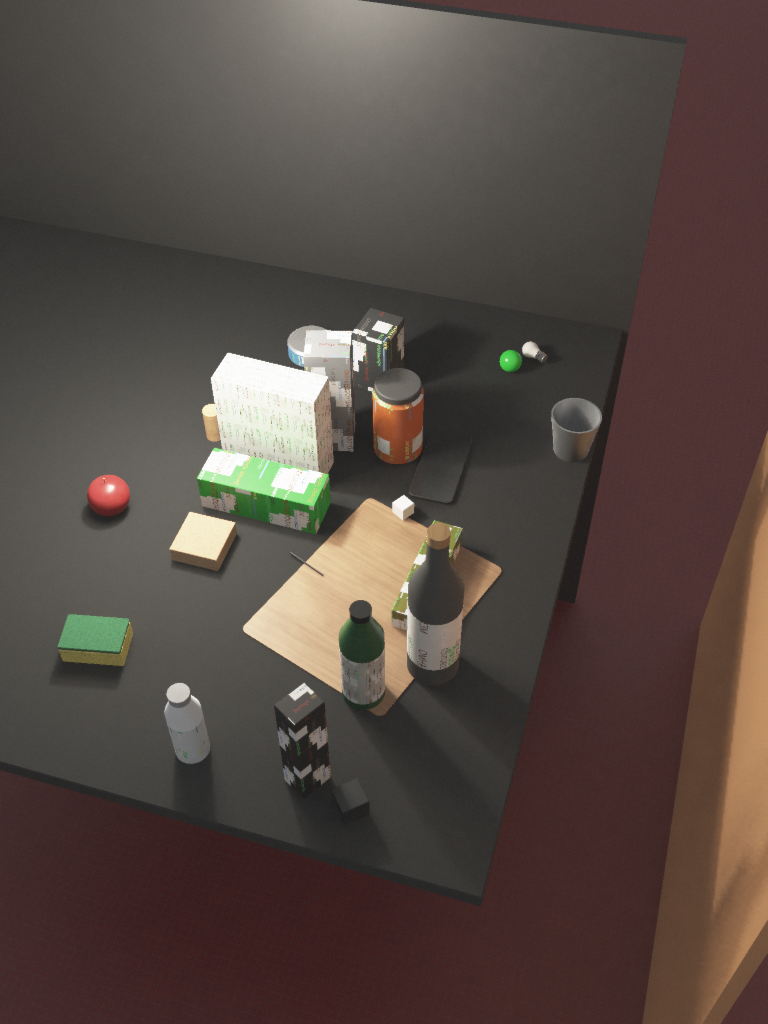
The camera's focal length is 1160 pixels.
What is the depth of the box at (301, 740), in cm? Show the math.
True size ≈ 6.0 cm
Edges: (280, 744), (327, 737)
Apparent size = √((327 − 280)² + (744 − 737)²) = 48 px
Distance = focal length × true size / apparent size = 1160 × 6.0 / 48 = 145.0 cm
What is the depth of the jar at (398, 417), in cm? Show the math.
True size ≈ 16.3 cm
Edges: (398, 368), (398, 463)
Apparent size = 463 − 368 = 95 px
Distance = focal length × true size / apparent size = 1160 × 16.3 / 95 = 199.0 cm
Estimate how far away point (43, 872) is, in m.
2.406
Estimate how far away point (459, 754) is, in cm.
160.9
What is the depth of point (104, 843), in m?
2.447
